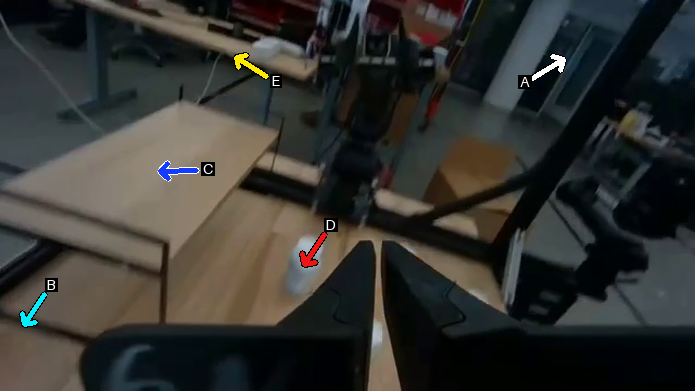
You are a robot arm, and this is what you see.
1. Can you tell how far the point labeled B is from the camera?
~39.5 cm
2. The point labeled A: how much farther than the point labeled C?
~427.0 cm
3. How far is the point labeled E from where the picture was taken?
~204.2 cm
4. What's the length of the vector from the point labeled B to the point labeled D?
~33.0 cm
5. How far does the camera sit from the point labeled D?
~52.1 cm
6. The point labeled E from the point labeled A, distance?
~458.9 cm
